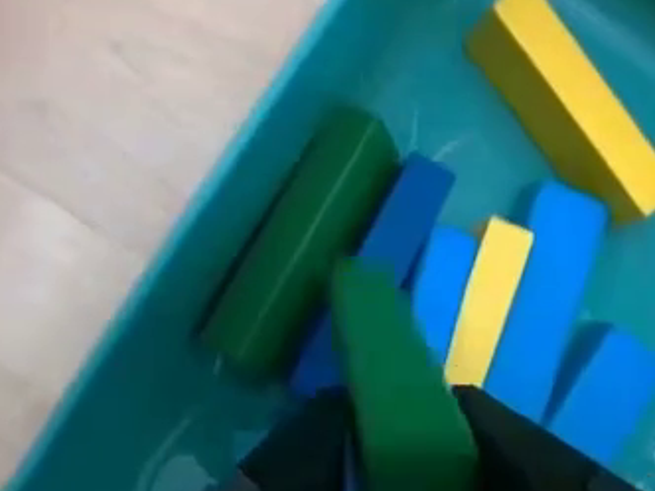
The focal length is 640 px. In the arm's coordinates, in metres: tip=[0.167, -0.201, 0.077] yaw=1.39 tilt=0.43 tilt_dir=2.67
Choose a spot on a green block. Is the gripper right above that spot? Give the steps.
Green block: at (395, 405)
Spot straight below the gripper: (398, 408)
Gap right in the picture ≈ -0.004 m
Gap up in the picture ≈ 0.002 m
Picture right, in the arm's axes = (cos(yaw), sin(yaw)) = (cos(1.39), sin(1.39)) = (0.180, 0.984)
Picture up, in the arm's axes = (-sin(yaw), cos(yaw)) = (-0.984, 0.180)
Move = gap right × picture right + gap up × picture up = -0.004 × (0.180, 0.984) + 0.002 × (-0.984, 0.180) = (-0.003, -0.004) m
New position = tip + move = (0.167, -0.201) + (-0.003, -0.004) = (0.164, -0.205) m
Distance to move = √((-0.003)² + (-0.004)²) = 0.005 m
Lined up (within 0.02 m)? 0.005 < 0.02, so yes
